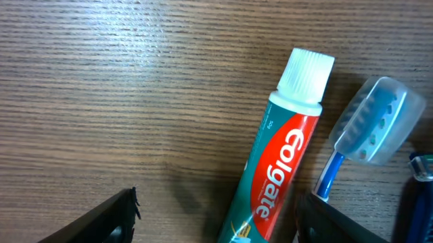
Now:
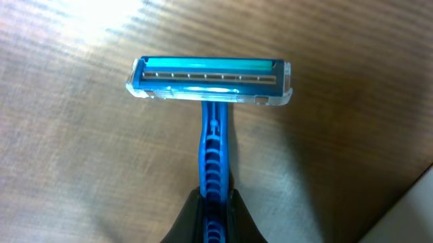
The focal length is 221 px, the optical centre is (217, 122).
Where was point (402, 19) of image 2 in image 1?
out of view
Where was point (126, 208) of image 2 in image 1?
out of view
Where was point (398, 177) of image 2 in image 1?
out of view
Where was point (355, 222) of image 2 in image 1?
out of view
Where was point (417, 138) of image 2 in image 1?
out of view
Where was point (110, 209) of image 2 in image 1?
out of view
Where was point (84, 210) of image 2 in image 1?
out of view
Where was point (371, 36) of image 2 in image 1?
out of view
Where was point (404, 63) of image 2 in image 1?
out of view
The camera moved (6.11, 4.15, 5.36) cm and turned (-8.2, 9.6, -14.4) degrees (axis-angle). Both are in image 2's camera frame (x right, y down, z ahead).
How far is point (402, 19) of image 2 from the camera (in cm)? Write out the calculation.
In image 1: out of view, so can't triangulate
Depth by eye ≈ 6.9 cm
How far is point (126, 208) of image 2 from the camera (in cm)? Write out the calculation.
In image 1: out of view, so can't triangulate
Depth by eye ≈ 10.4 cm
